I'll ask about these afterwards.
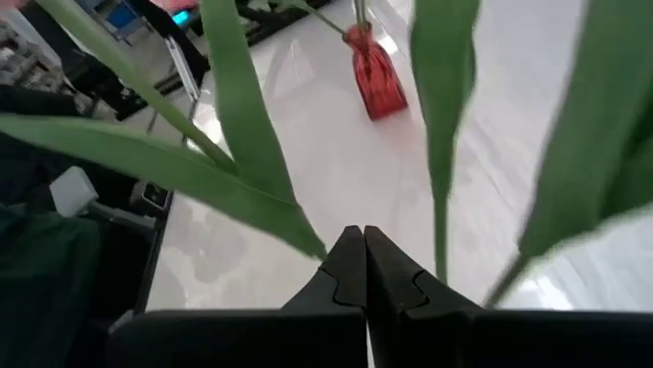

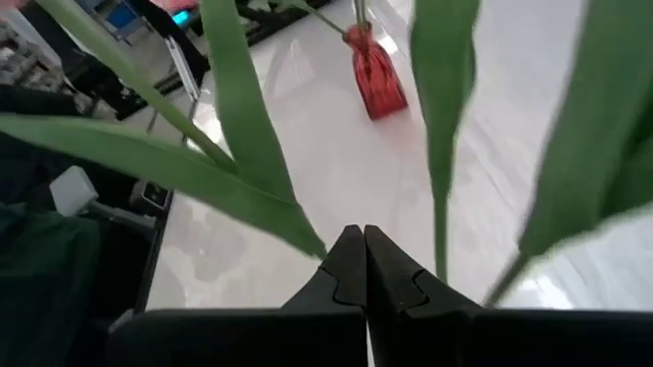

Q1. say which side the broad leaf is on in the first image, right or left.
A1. Left.

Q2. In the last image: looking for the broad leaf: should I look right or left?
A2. Left.

